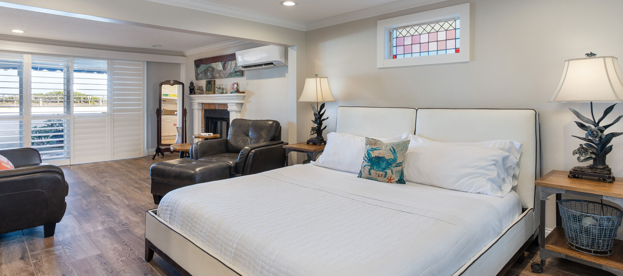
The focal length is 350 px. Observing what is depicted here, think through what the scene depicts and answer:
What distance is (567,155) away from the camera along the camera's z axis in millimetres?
2643

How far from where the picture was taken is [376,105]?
377cm

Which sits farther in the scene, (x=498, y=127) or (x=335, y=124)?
(x=335, y=124)

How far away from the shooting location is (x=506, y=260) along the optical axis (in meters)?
2.08

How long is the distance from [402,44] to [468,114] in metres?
1.13

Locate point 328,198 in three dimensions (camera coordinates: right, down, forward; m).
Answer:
(0.11, 0.38, 2.21)

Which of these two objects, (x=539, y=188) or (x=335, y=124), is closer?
(x=539, y=188)

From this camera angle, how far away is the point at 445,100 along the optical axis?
3.25m

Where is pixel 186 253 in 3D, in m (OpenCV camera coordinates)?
(-0.72, 0.66, 1.99)

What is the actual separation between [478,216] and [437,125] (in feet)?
4.06

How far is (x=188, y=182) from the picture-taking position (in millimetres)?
3432

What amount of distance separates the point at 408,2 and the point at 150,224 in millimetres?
2967

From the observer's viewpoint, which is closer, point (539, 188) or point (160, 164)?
point (539, 188)

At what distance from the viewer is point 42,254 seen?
2543 mm

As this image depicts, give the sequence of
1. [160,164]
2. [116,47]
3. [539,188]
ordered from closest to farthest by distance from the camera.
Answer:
[539,188]
[160,164]
[116,47]

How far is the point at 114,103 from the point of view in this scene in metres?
6.48

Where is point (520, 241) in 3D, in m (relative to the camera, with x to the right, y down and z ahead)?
(1.38, 0.68, 2.30)

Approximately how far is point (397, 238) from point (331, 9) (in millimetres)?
2848

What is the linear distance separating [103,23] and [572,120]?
519cm

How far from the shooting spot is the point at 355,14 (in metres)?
3.84

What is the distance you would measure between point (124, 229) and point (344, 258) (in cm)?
245

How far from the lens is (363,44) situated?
3846 millimetres

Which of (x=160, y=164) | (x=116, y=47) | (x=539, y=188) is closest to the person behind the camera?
(x=539, y=188)
